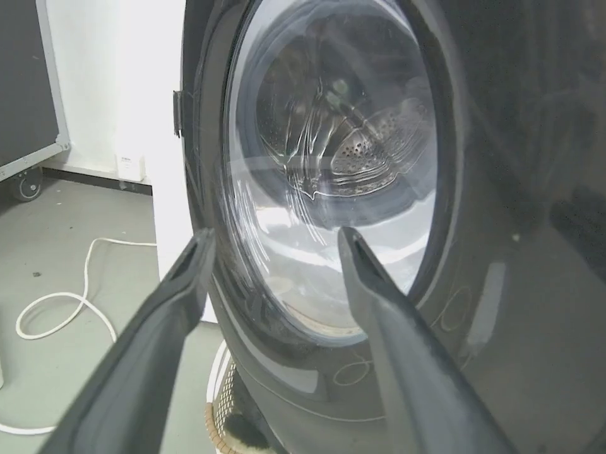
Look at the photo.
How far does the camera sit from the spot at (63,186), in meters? 1.112 m.
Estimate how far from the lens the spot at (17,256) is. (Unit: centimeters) 77.4 cm.
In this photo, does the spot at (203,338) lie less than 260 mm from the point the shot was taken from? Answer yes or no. No.
